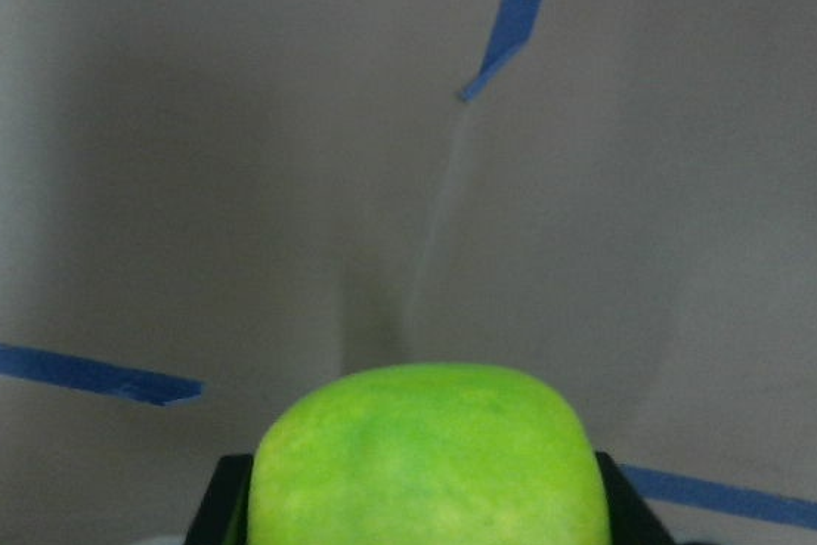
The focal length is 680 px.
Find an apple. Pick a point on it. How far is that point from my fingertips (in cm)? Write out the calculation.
Where the fingertips would meet: pixel (411, 481), depth ~ 16.0 cm
Apple: pixel (411, 476), depth ~ 13.0 cm
Ahead = object depth - fingertip depth = 13.0 - 16.0 = -3.0 cm
Right of the fingertips ~ -0.2 cm
Down from the fingertips ~ -1.2 cm
Total distance = sqrt(ahead**2 + right**2 + down**2) = sqrt((-3.0)**2 + (-0.2)**2 + (-1.2)**2) = 3.2 cm
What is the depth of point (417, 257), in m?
0.188
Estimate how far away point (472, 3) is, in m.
0.171
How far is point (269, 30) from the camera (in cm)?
17.1
